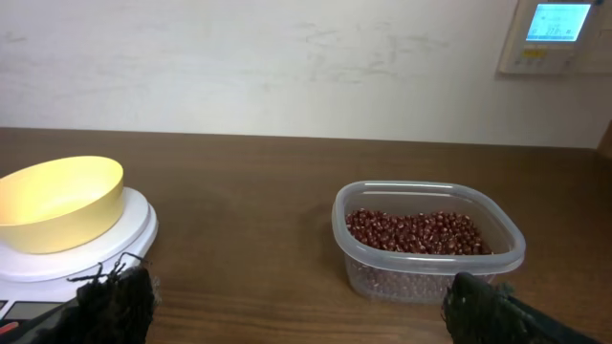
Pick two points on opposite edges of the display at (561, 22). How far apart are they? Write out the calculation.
Real size ≈ 8.1 cm
Opposite edges: (532, 22), (582, 22)
Apparent size = 582 - 532 = 50 px
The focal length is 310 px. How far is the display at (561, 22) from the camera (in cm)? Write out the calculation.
Distance = focal length * real size / apparent size = 310 * 8.1 / 50 = 50.2 cm
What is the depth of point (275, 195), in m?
0.444
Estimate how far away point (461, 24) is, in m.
0.520
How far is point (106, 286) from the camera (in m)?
0.077
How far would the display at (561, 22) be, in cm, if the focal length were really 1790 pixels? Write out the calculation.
Distance = focal length * real size / apparent size = 1790 * 8.1 / 50 = 290.0 cm
